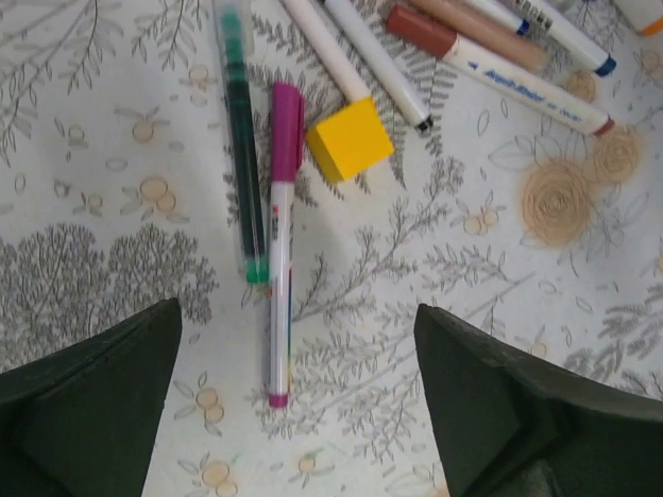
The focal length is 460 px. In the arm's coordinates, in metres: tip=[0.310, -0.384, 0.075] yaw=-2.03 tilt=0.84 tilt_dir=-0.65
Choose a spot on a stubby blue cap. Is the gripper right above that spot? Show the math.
Stubby blue cap: pixel (609, 66)
Spot straight below the gripper: (272, 296)
Offset right in the picture ≈ 0.157 m
Offset up in the picture ≈ 0.108 m
Picture right, in the arm's axes = (cos(yaw), sin(yaw)) = (cos(-2.03), sin(-2.03)) = (-0.443, -0.896)
Picture up, in the arm's axes = (-sin(yaw), cos(yaw)) = (0.896, -0.443)
Move = offset right * picture right + offset up * picture up = 0.157 * (-0.443, -0.896) + 0.108 * (0.896, -0.443) = (0.027, -0.189) m
Goal = tip + move = (0.310, -0.384) + (0.027, -0.189) = (0.337, -0.573) m
Distance to move = sqrt(0.027^2 + (-0.189)^2) = 0.191 m
Lined up (within 0.02 m)? 0.191 >= 0.02, so no
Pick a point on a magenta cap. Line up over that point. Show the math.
Magenta cap: pixel (286, 96)
Spot straight below the gripper: (272, 296)
Offset right in the picture ≈ 0.005 m
Offset up in the picture ≈ 0.085 m
Picture right, in the arm's axes = (cos(yaw), sin(yaw)) = (cos(-2.03), sin(-2.03)) = (-0.443, -0.896)
Picture up, in the arm's axes = (-sin(yaw), cos(yaw)) = (0.896, -0.443)
Move = offset right * picture right + offset up * picture up = 0.005 * (-0.443, -0.896) + 0.085 * (0.896, -0.443) = (0.074, -0.042) m
Goal = tip + move = (0.310, -0.384) + (0.074, -0.042) = (0.384, -0.426) m
Distance to move = sqrt(0.074^2 + (-0.042)^2) = 0.085 m
Lined up already (within 0.02 m)? 0.085 >= 0.02, so no
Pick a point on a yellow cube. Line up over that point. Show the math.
Yellow cube: pixel (349, 142)
Spot straight below the gripper: (272, 296)
Offset right in the picture ≈ 0.028 m
Offset up in the picture ≈ 0.064 m
Picture right, in the arm's axes = (cos(yaw), sin(yaw)) = (cos(-2.03), sin(-2.03)) = (-0.443, -0.896)
Picture up, in the arm's axes = (-sin(yaw), cos(yaw)) = (0.896, -0.443)
Move = offset right * picture right + offset up * picture up = 0.028 * (-0.443, -0.896) + 0.064 * (0.896, -0.443) = (0.045, -0.053) m
Goal = tip + move = (0.310, -0.384) + (0.045, -0.053) = (0.355, -0.437) m
Distance to move = sqrt(0.045^2 + (-0.053)^2) = 0.070 m
Lined up already (within 0.02 m)? 0.070 >= 0.02, so no
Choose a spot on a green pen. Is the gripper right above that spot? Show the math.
Green pen: pixel (226, 39)
Spot straight below the gripper: (272, 296)
Offset right in the picture ≈ -0.020 m
Offset up in the picture ≈ 0.107 m
Picture right, in the arm's axes = (cos(yaw), sin(yaw)) = (cos(-2.03), sin(-2.03)) = (-0.443, -0.896)
Picture up, in the arm's axes = (-sin(yaw), cos(yaw)) = (0.896, -0.443)
Move = offset right * picture right + offset up * picture up = -0.020 * (-0.443, -0.896) + 0.107 * (0.896, -0.443) = (0.105, -0.029) m
Goal = tip + move = (0.310, -0.384) + (0.105, -0.029) = (0.415, -0.413) m
Distance to move = sqrt(0.105^2 + (-0.029)^2) = 0.109 m
Lined up (within 0.02 m)? 0.109 >= 0.02, so no
